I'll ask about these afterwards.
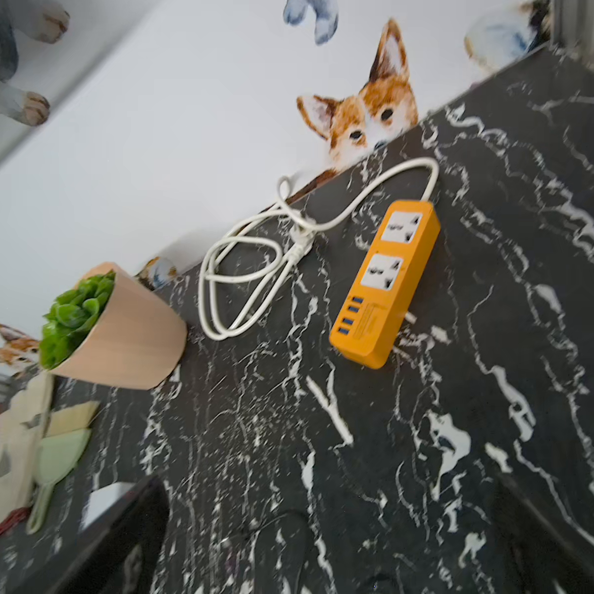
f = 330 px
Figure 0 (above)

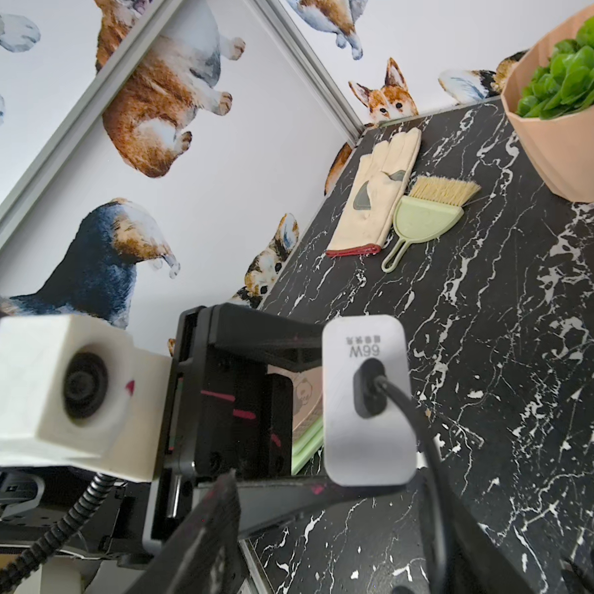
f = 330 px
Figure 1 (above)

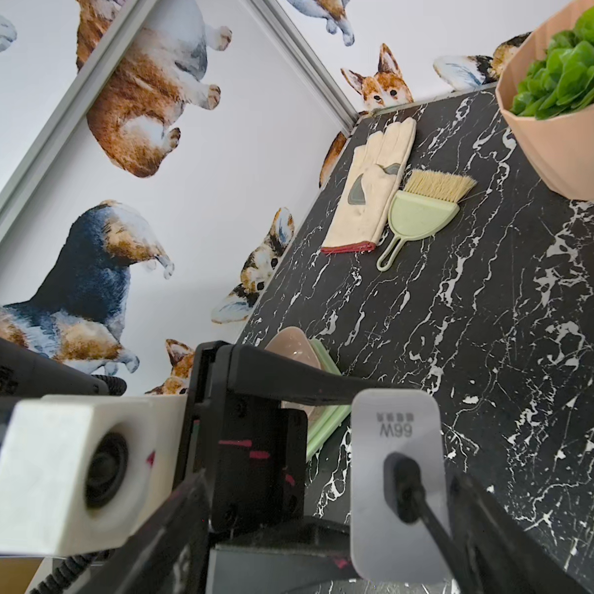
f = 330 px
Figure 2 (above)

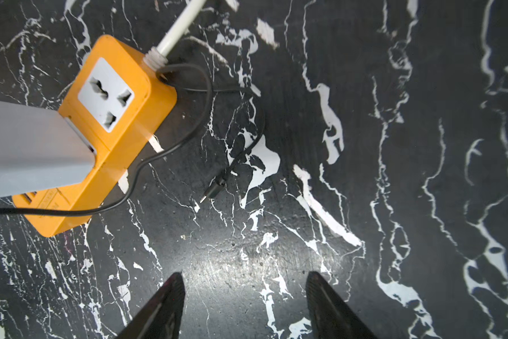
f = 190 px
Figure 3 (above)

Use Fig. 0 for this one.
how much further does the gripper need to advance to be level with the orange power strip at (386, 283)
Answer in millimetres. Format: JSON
{"result_mm": 222}
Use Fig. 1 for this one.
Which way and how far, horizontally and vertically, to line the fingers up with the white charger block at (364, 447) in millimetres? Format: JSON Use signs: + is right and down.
{"right_mm": 9, "down_mm": -8}
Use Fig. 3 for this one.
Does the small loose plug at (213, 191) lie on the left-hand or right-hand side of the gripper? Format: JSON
{"result": "left"}
